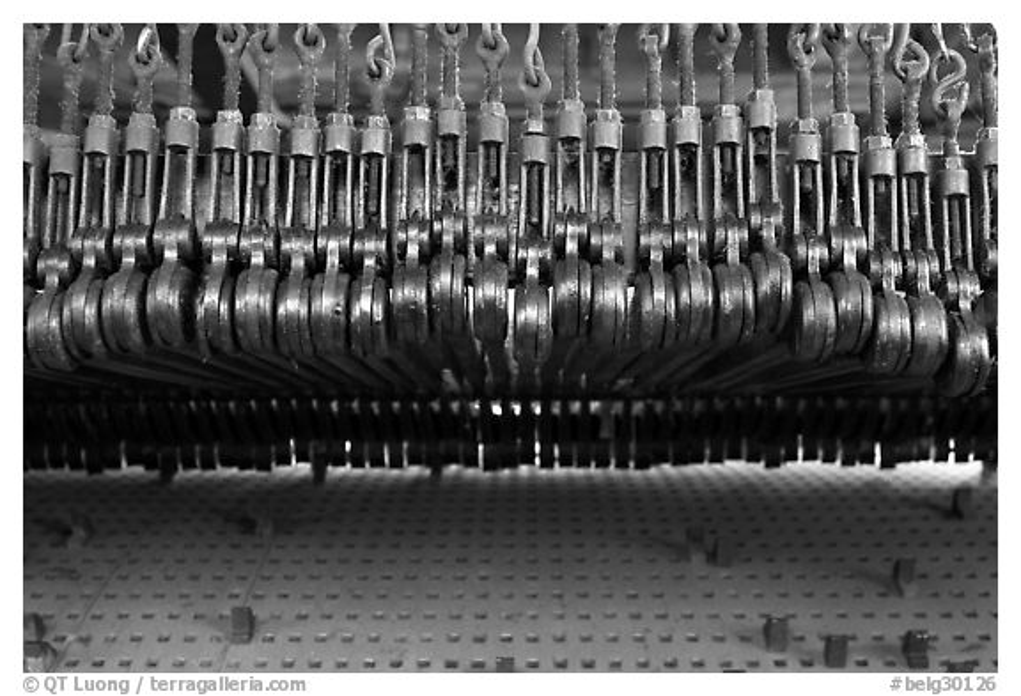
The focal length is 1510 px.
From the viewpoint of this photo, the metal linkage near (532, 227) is 1.4 metres away.
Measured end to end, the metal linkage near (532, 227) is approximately 0.3 metres.
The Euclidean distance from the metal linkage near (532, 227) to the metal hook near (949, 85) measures 0.4 metres.
